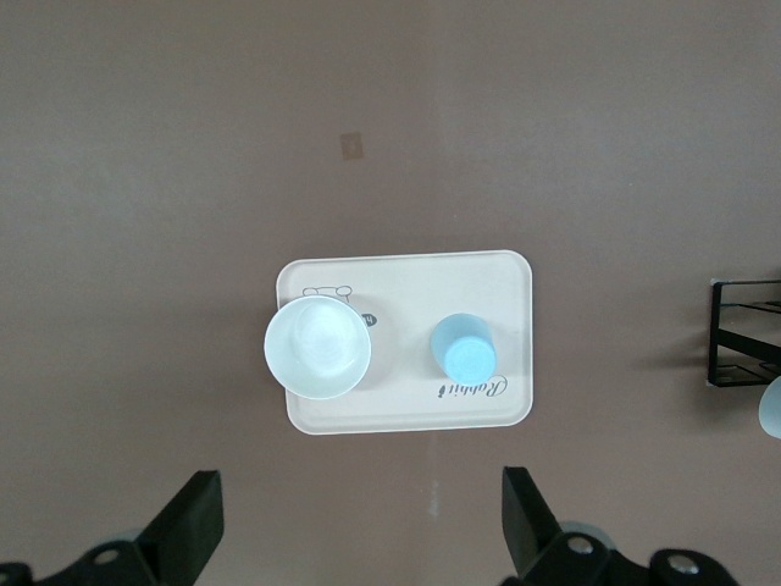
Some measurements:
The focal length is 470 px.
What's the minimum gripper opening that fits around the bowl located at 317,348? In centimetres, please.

Just about 11.9 centimetres.

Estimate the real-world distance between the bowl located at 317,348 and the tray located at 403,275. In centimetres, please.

About 13.5 centimetres, straight-line.

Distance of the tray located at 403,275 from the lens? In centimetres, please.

57.0 centimetres.

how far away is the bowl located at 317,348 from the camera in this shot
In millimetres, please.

569 millimetres, roughly.

